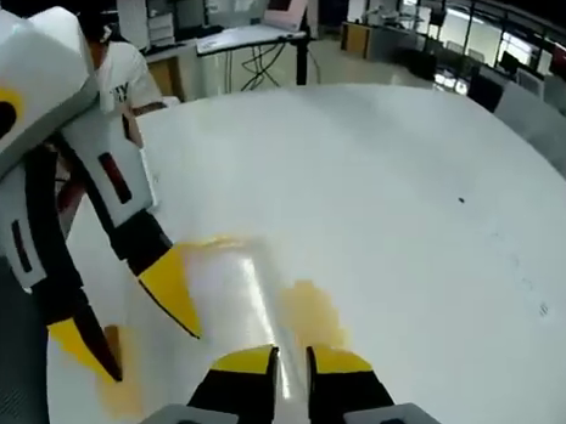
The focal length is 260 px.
Q1. If I drew a straight line from pixel 287,288 to pixel 379,220, how long would it be? I need it in mm. Format: JSON
A1. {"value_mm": 142}

Q2. Would you say pixel 80,112 is behind pixel 276,197, depth-wise, from the camera's view? Format: JSON
A2. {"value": false}

Q3. Which of pixel 410,191 and pixel 287,288 is the camera farther from? Format: JSON
A3. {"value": "pixel 410,191"}

Q4. please estimate depth for pixel 303,197
I need it in mm. Format: JSON
A4. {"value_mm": 327}

Q5. how far is it pixel 303,197 to pixel 80,112
I need it in mm. Format: JSON
A5. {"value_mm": 270}

Q6. Pixel 480,204 — depth? I need it in mm. Format: JSON
A6. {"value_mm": 322}

Q7. In this picture, how far from the camera is pixel 379,220? I need it in mm. Format: JSON
A7. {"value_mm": 298}

